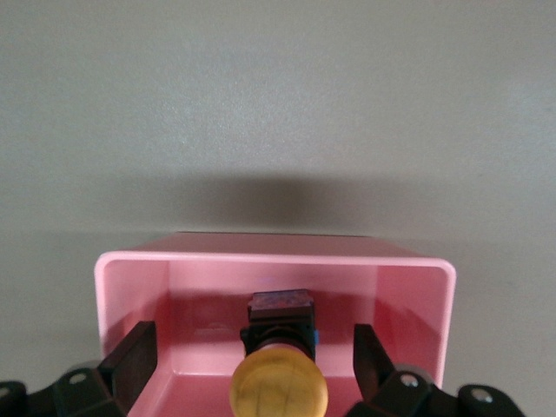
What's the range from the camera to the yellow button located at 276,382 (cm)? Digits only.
12.8
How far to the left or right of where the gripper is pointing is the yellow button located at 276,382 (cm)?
right: 0.9
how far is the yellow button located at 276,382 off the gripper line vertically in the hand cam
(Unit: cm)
down: 0.2
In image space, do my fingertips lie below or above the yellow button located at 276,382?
above
